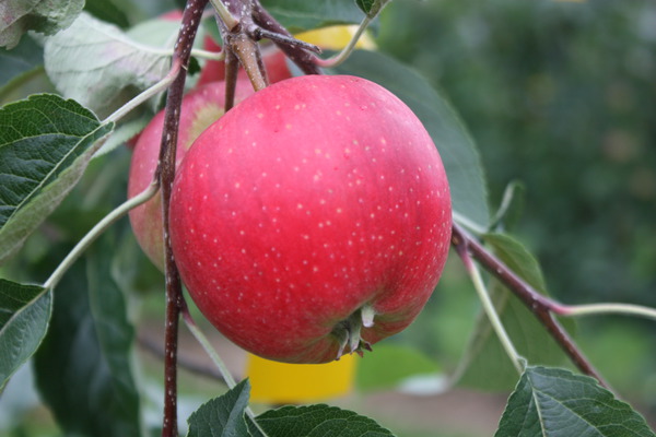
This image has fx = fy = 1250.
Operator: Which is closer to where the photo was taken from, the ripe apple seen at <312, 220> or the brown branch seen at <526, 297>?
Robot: The ripe apple is closer.
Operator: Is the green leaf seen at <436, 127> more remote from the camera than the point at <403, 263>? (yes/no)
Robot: Yes.
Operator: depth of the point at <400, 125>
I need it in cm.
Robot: About 31.7 cm from the camera.
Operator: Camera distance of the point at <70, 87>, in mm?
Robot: Around 365 mm.
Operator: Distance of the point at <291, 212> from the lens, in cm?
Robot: Roughly 30.4 cm.
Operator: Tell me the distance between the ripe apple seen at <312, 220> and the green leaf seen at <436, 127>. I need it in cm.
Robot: Around 15.0 cm, point to point.
